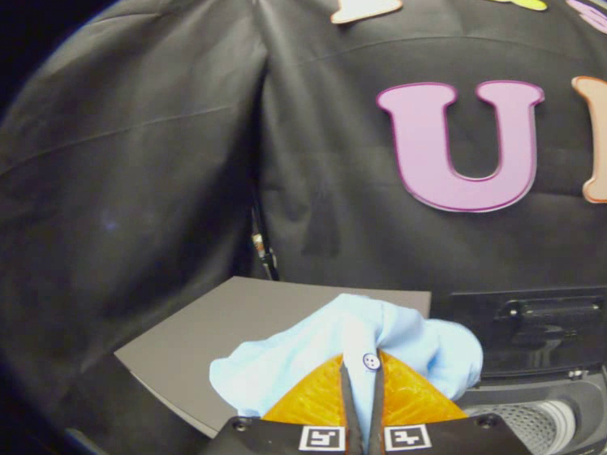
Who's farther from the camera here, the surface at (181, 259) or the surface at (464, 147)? The surface at (181, 259)
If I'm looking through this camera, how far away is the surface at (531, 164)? 34.3 centimetres
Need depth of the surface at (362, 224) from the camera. 57.5 centimetres
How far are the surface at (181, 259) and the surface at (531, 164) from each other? 69.5 centimetres
